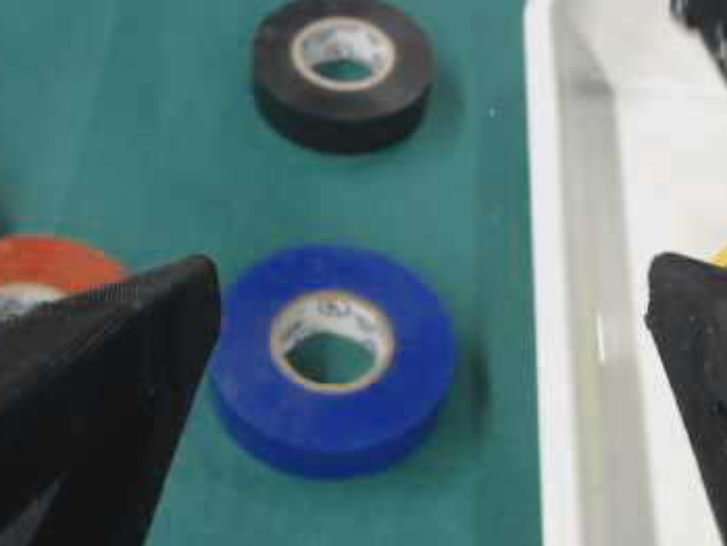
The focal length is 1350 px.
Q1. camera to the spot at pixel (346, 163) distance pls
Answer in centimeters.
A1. about 47.3 centimeters

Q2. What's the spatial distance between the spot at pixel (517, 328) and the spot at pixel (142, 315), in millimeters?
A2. about 312 millimeters

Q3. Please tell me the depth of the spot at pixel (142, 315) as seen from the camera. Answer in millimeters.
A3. about 131 millimeters

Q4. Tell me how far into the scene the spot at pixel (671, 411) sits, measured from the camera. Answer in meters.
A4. about 0.418 meters

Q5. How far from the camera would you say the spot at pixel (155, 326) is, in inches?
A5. about 5.3 inches

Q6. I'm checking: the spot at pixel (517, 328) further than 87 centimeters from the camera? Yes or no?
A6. no

